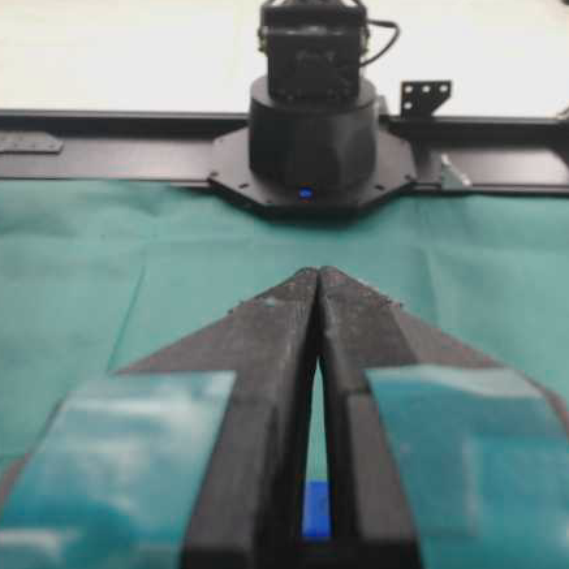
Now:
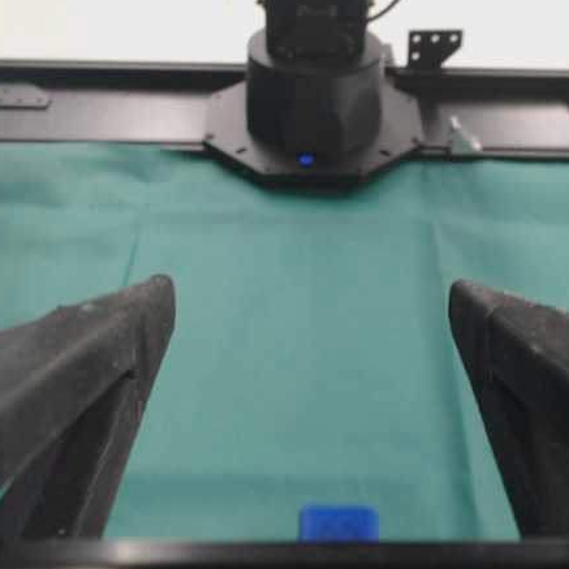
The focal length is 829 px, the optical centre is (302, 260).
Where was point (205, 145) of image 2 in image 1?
[209, 181]
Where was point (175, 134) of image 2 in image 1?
[181, 173]
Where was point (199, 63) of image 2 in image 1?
[204, 112]
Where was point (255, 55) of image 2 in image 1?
[257, 97]
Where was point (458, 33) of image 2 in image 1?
[448, 83]
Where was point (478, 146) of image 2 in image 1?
[468, 182]
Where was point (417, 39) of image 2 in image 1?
[409, 89]
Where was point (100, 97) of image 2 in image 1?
[110, 142]
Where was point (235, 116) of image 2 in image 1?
[237, 157]
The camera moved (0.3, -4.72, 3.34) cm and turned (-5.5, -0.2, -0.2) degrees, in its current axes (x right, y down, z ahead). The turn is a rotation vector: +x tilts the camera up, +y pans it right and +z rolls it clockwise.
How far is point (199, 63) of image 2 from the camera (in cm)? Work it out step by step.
Match in image 1: (204, 112)
Lens distortion: small
Without the rotation = (204, 112) rotated by (5.5, 0.2, 0.2) degrees = (205, 28)
Parallax in y = 28 - 63 = -35 px
Pixels from centre = 28 - 260 = -232 px
Depth = (focal length * move down - pixels from centre * move ahead) / parallax = (829 * (-4.72) - (-232) * 3.34) / (-35) = (-3912.88 - (-774.88)) / (-35) = -3138 / (-35) = 89.7 cm
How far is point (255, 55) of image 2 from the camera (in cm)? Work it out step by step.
Match in image 1: (257, 97)
Lens distortion: small
Without the rotation = (257, 97) rotated by (5.5, 0.2, 0.2) degrees = (260, 12)
Parallax in y = 12 - 55 = -43 px
Pixels from centre = 12 - 260 = -248 px
Depth = (focal length * move down - pixels from centre * move ahead) / parallax = (829 * (-4.72) - (-248) * 3.34) / (-43) = (-3912.88 - (-828.32)) / (-43) = -3084.56 / (-43) = 71.7 cm
